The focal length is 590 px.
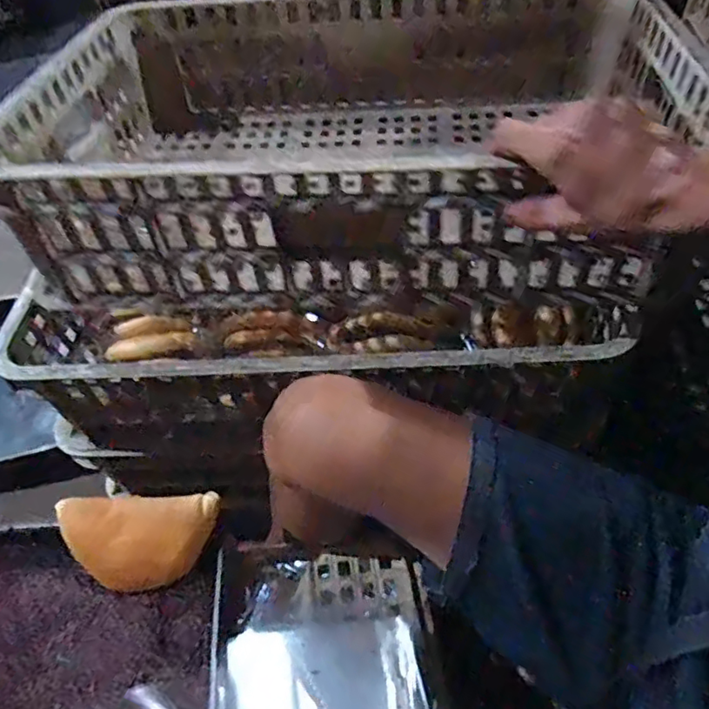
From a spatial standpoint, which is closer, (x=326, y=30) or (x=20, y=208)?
(x=20, y=208)

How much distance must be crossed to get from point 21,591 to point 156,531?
128 millimetres

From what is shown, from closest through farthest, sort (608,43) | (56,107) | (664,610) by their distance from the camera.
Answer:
(664,610) < (56,107) < (608,43)

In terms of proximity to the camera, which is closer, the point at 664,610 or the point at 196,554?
the point at 664,610

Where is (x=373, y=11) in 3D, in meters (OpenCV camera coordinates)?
(0.024, -0.409, 0.736)

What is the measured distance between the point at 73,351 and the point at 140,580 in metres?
0.28

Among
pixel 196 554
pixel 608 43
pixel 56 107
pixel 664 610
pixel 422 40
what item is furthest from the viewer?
pixel 422 40

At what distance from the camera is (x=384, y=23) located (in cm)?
74.8

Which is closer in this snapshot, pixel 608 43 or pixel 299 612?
pixel 299 612

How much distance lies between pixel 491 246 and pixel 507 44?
1.386 feet

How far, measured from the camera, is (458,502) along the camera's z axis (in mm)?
420

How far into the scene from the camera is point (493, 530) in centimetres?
41.4

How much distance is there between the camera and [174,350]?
0.64 metres

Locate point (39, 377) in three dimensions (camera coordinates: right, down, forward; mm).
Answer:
(-286, 21, 543)

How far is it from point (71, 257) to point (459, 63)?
1.800 feet

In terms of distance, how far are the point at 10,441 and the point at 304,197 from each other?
0.81 m

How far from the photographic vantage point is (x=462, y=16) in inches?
29.02

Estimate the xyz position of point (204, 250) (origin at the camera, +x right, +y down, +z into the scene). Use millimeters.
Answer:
(-121, -83, 489)

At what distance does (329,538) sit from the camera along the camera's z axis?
0.60 metres

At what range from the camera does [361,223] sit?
453mm

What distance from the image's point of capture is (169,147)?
77.7 centimetres

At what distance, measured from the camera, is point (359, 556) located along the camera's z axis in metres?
0.59

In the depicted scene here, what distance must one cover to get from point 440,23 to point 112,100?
40.3cm
